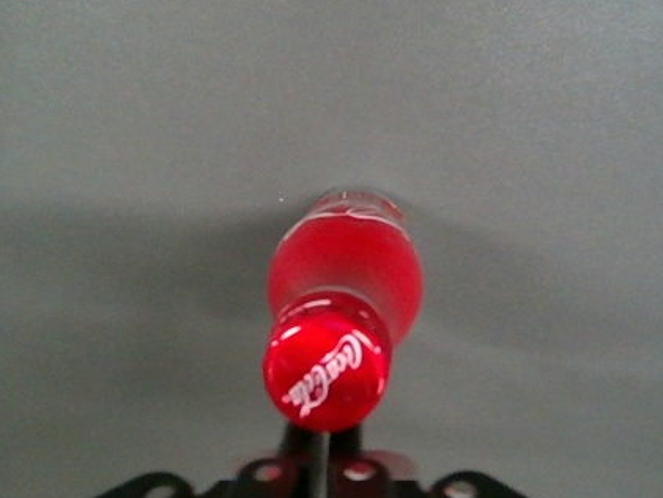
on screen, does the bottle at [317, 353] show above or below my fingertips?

In the picture, the bottle at [317, 353] is above the fingertips.

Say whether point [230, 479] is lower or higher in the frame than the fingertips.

Point [230, 479] is lower in the frame.

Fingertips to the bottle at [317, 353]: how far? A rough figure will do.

Close to 5 cm.

